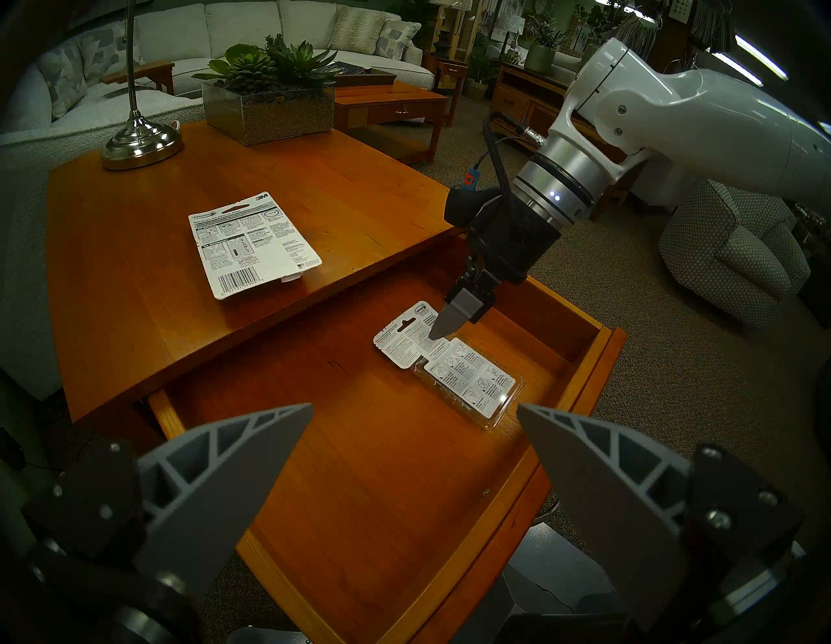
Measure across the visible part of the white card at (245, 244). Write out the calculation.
Real size ≈ 9.8 cm
Opposite edges: (201, 259), (296, 228)
Size in the image = √((296 − 201)² + (259 − 228)²) = 100 px
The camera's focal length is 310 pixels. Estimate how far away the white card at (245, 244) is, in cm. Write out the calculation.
Depth = focal length × real size ÷ size in the image = 310 × 9.8 ÷ 100 = 30.4 cm
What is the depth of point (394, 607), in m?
0.209
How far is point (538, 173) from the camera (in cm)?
27.2
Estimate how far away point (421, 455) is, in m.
0.323
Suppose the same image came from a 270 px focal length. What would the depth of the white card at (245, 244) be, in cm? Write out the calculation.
Depth = focal length × real size ÷ size in the image = 270 × 9.8 ÷ 100 = 26.5 cm
